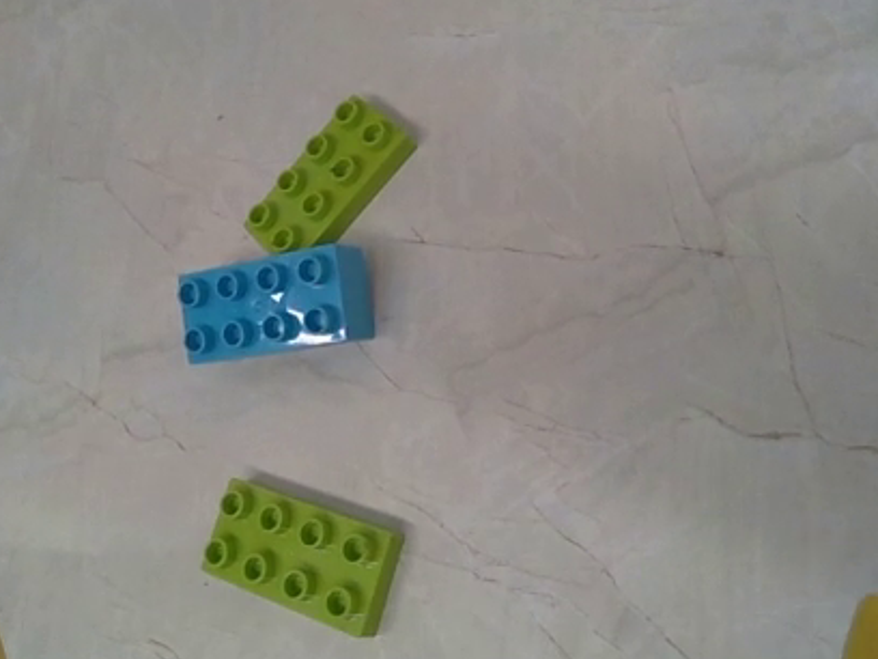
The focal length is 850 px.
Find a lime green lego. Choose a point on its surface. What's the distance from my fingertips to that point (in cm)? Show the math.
Where the fingertips would meet: at (420, 643), depth ≈ 9.3 cm
Lime green lego: at (319, 563), depth ≈ 25.7 cm
Ahead = object depth - fingertip depth = 25.7 - 9.3 = 16.4 cm
Right of the fingertips ≈ -2.8 cm
Down from the fingertips ≈ 3.8 cm
Straight-line distance = √(ahead² + right² + down²) = √(16.4² + (-2.8)² + 3.8²) = 17.1 cm
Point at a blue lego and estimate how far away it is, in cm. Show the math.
Pixel: (291, 300)
Edges: (268, 256), (283, 349)
Apparent span = √((283 - 268)² + (349 - 256)²) = 94 px
Actual span ≈ 3.1 cm
Depth = focal length × actual span / apparent span = 850 × 3.1 / 94 = 28.0 cm
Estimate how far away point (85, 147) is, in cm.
38.3
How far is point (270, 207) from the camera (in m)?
0.304
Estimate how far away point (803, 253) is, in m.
0.231
